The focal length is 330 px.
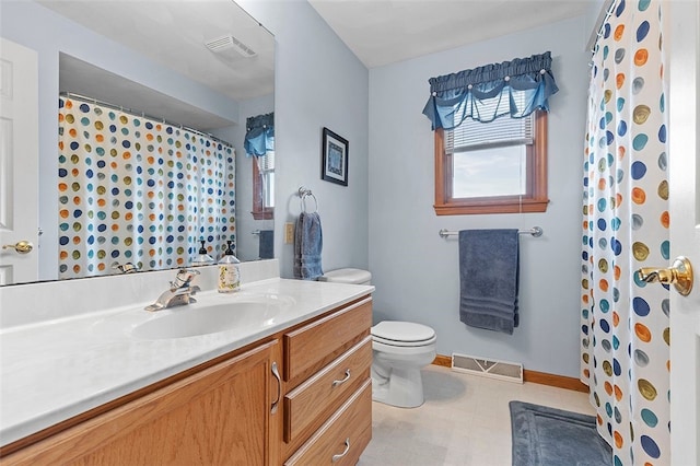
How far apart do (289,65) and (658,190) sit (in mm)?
1720

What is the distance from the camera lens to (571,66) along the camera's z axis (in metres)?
2.14

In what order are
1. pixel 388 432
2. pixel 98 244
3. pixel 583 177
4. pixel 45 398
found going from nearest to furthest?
1. pixel 45 398
2. pixel 98 244
3. pixel 388 432
4. pixel 583 177

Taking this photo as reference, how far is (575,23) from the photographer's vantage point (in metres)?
2.11

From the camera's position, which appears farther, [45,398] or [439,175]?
[439,175]

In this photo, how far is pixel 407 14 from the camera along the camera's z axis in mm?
2064

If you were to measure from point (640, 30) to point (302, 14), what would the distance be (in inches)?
63.5

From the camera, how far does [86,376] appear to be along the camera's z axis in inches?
21.1

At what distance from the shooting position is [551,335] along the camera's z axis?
7.23ft

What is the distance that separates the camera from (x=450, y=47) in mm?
2445

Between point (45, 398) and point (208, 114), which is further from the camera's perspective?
point (208, 114)

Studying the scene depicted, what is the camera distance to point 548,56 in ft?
6.97

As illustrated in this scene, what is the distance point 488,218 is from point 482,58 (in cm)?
115

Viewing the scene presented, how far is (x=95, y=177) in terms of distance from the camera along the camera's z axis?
3.21ft

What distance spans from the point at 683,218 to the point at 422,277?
79.6 inches

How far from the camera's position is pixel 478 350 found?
239 cm

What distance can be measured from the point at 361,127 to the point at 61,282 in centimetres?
220

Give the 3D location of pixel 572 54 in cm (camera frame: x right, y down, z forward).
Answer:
(144, -116, 213)

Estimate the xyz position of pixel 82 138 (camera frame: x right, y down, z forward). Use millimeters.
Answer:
(-770, -272, 949)

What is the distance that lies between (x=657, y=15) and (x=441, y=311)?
197 centimetres

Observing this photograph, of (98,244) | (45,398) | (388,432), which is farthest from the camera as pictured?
(388,432)

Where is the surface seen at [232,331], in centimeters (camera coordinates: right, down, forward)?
(-28, 23, 78)
